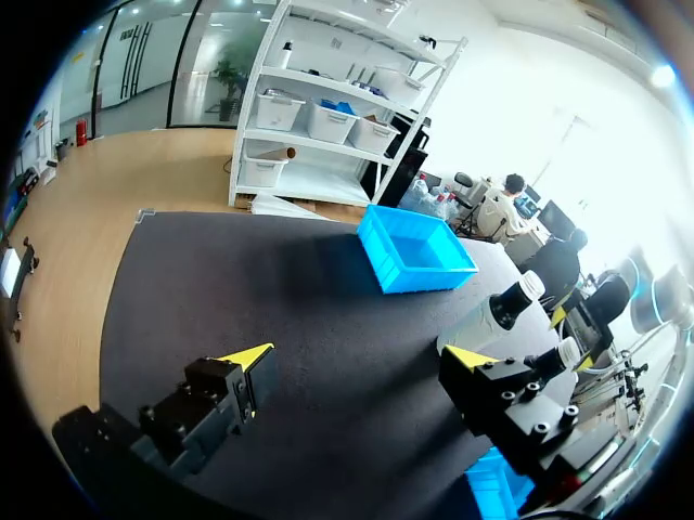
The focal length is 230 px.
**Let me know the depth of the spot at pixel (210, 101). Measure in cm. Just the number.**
168.6

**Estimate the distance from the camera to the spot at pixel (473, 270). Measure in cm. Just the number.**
44.4

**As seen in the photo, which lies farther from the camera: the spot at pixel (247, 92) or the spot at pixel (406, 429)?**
spot at pixel (247, 92)

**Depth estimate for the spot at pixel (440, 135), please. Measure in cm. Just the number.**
195.8

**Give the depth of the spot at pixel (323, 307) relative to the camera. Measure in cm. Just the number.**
33.1

